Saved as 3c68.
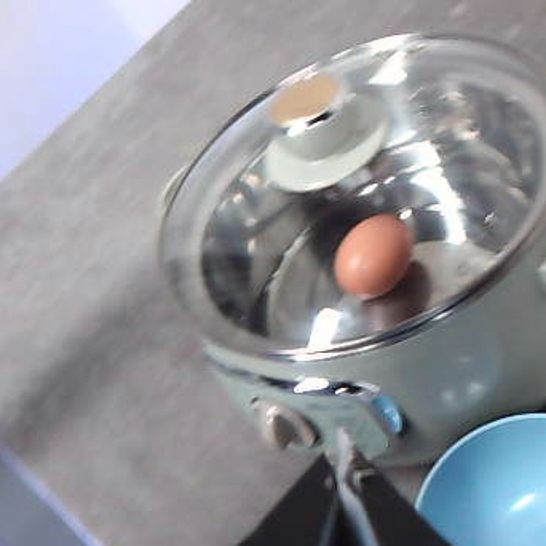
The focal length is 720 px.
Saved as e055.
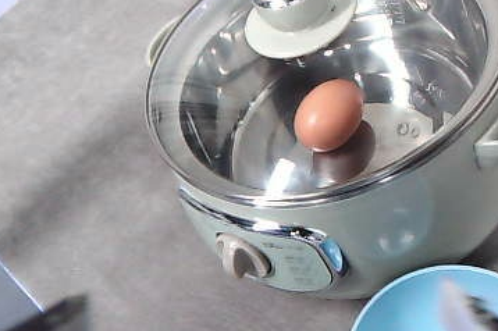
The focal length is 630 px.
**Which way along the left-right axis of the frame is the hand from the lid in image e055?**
left

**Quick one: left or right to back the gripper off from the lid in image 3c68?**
left

